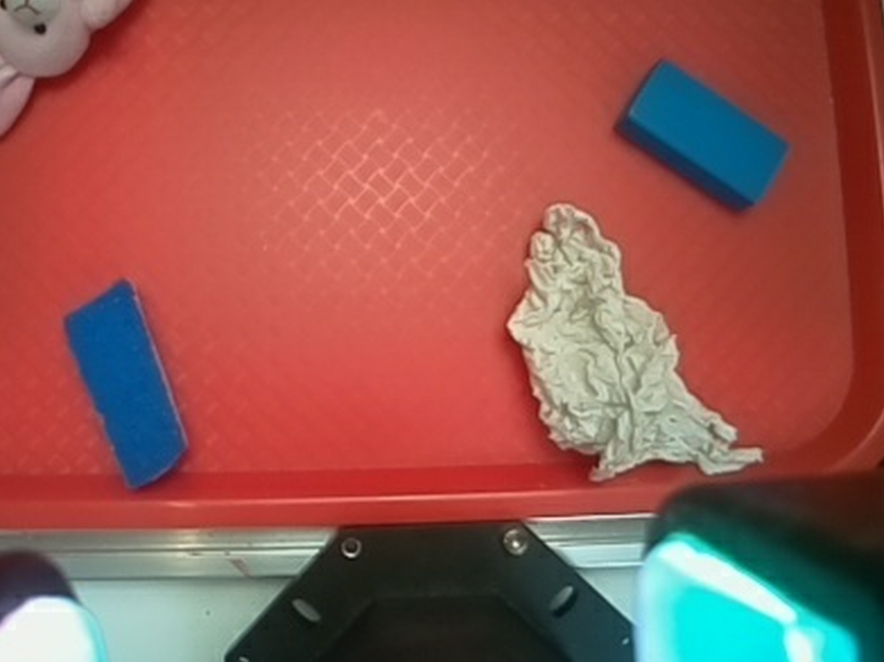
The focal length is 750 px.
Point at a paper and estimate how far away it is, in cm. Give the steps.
Position in the image: (613, 355)
Opposite edges: (539, 415), (666, 325)
Span in the image = sqrt((666 - 539)^2 + (415 - 325)^2) = 156 px
True span ≈ 6.1 cm
Depth = focal length * true span / span in the image = 750 * 6.1 / 156 = 29.3 cm
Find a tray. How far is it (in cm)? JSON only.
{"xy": [367, 231], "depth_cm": 29.7}
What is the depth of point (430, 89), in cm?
30.0
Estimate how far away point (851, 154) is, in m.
0.300
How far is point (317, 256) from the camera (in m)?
0.296
